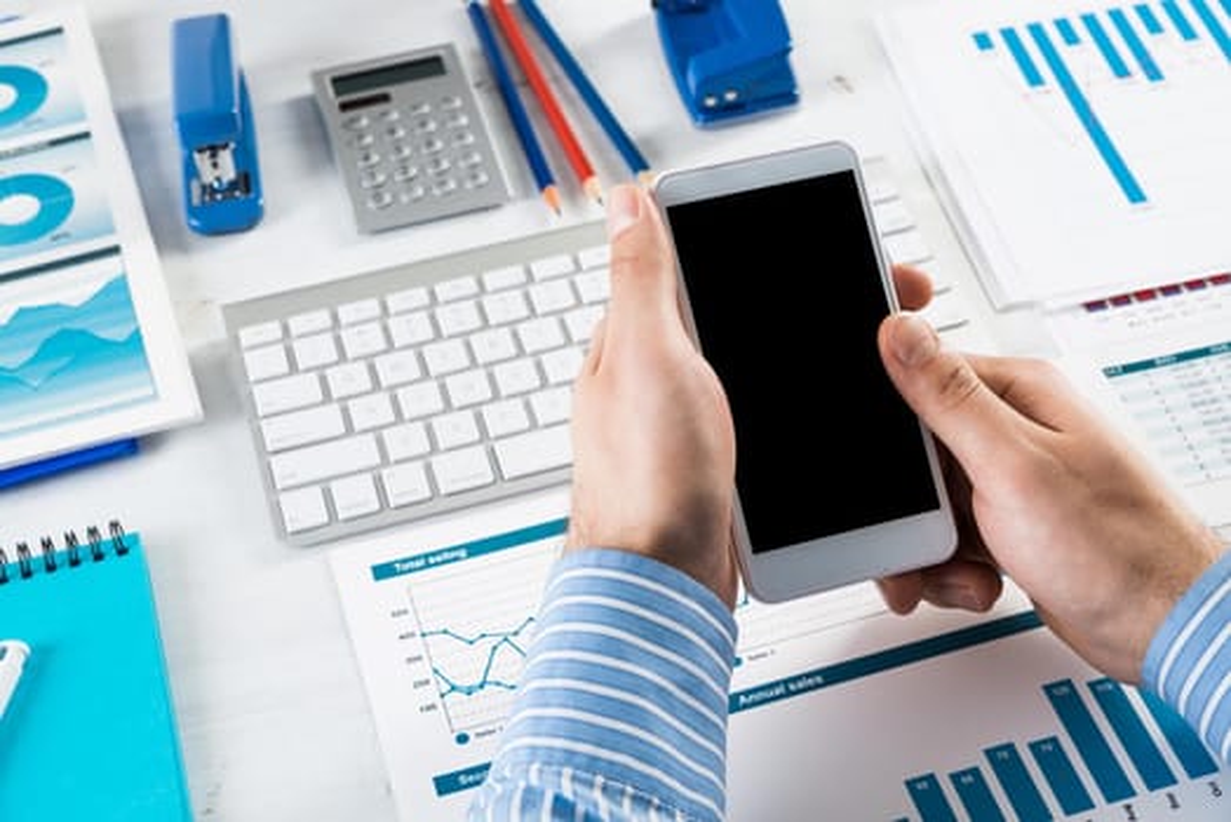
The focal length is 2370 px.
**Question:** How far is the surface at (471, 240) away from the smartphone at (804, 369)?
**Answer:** 19.2 cm

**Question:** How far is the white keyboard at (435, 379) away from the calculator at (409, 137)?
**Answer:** 12.6 cm

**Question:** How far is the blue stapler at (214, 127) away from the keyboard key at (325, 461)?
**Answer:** 16.9 cm

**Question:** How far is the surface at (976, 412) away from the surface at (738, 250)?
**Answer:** 9.9 cm

